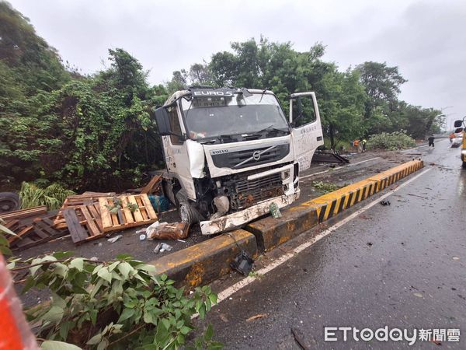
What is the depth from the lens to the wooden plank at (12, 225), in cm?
378.3
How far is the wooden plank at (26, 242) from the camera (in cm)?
370.9
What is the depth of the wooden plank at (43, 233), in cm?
388.8
